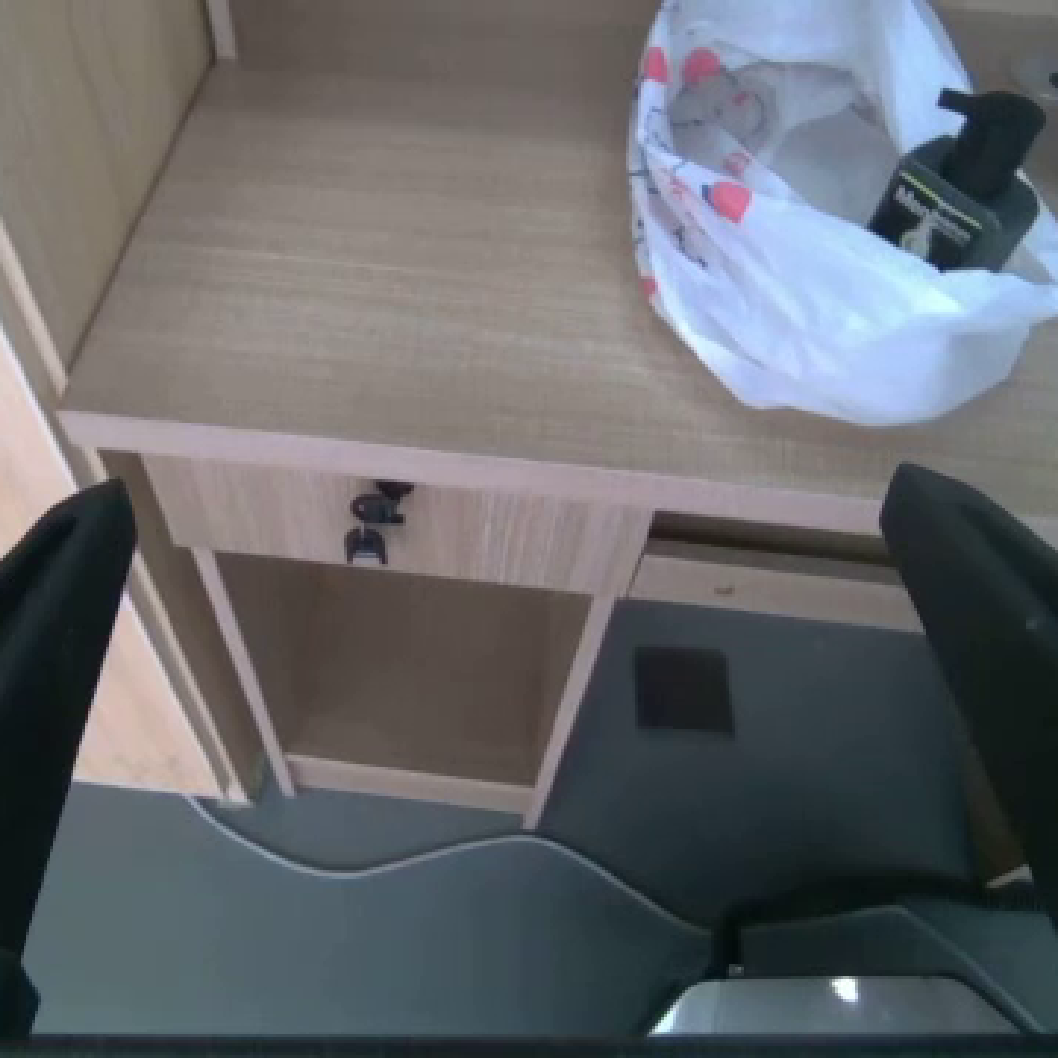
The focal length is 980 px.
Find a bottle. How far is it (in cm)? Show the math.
Location: (959, 192)
Edges: (917, 147), (1038, 214)
Span in pixels = √((1038 − 917)² + (214 − 147)²) = 138 px
Actual span ≈ 6.2 cm
Depth = focal length × actual span ÷ span in pixels = 980 × 6.2 ÷ 138 = 44.0 cm
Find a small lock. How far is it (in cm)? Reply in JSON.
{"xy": [377, 527], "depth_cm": 55.7}
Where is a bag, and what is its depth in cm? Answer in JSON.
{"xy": [800, 295], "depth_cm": 45.2}
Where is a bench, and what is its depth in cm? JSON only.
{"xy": [354, 295], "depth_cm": 54.1}
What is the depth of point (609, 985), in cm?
100.1
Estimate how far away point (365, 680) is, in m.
1.039
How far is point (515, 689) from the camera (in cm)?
103.8
